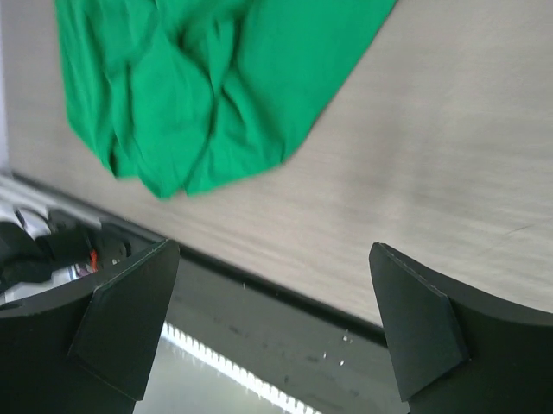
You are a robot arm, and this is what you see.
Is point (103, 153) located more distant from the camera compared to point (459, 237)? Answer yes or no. Yes
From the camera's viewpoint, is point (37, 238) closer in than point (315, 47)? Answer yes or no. No
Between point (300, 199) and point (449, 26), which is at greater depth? Farther: point (300, 199)
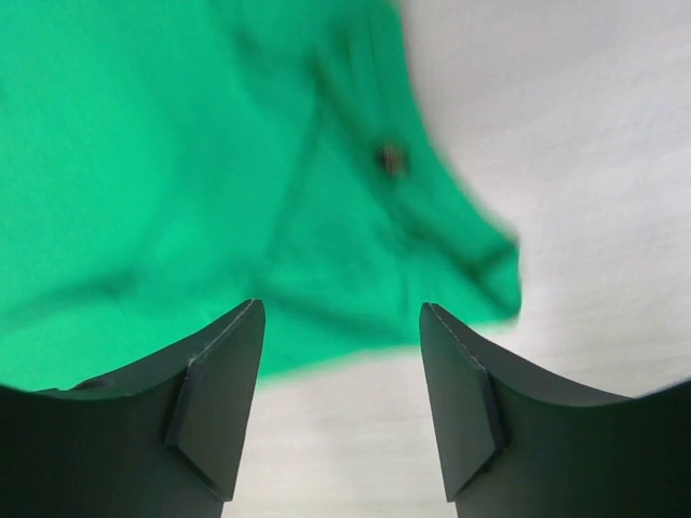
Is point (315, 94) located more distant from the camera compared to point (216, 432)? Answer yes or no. Yes
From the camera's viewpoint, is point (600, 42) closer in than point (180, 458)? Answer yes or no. No
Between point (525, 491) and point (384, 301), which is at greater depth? Farther: point (384, 301)
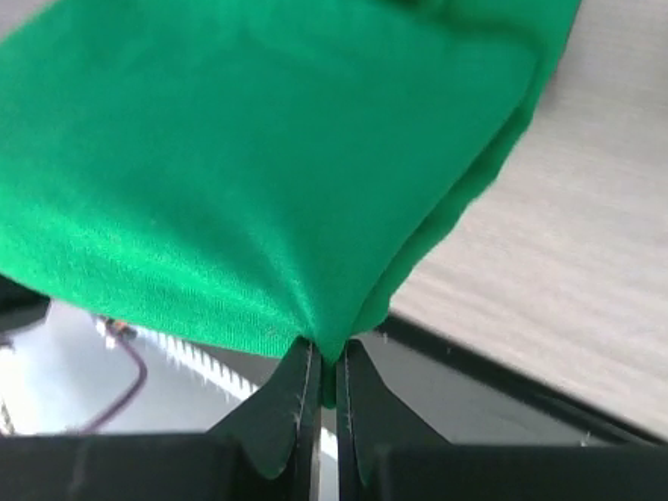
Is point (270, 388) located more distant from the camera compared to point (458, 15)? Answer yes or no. No
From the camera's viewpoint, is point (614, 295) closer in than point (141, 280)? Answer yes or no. No
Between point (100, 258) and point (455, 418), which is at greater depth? Farther: point (455, 418)
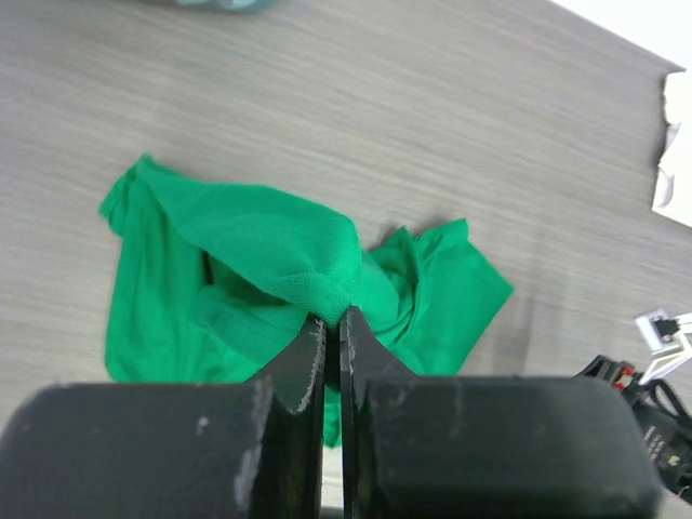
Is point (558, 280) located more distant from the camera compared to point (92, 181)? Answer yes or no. Yes
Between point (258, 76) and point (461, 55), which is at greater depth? Farther: point (461, 55)
